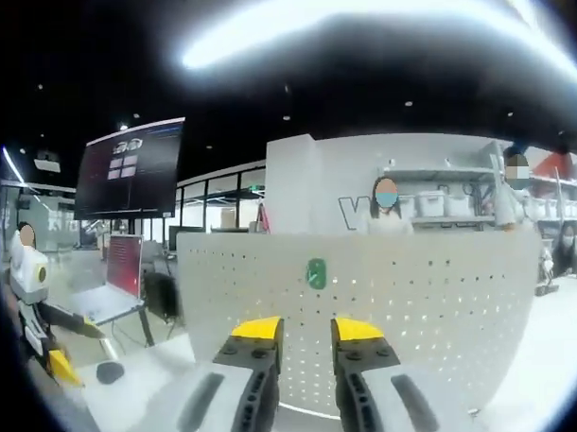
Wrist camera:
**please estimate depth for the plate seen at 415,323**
It's about 20.0 cm away.

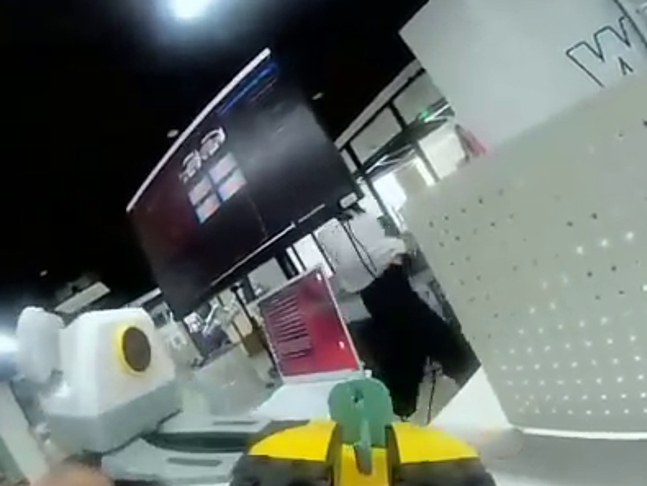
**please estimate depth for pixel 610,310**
It's about 23.2 cm away.

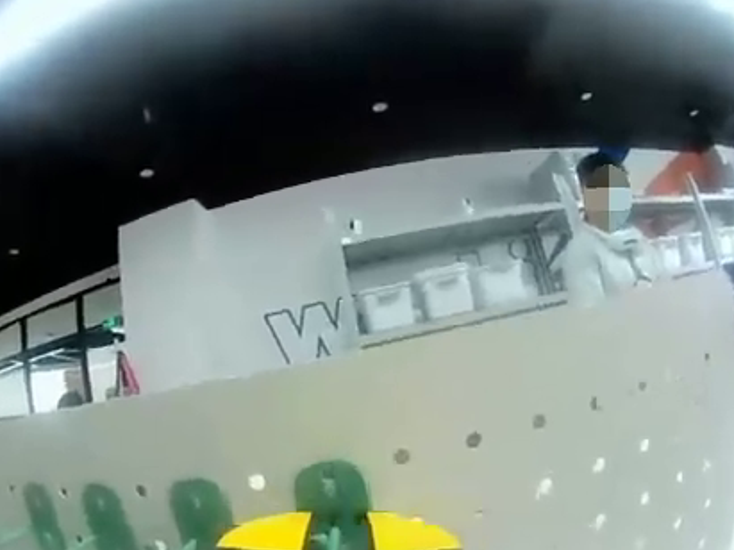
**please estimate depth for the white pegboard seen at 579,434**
It's about 11.7 cm away.

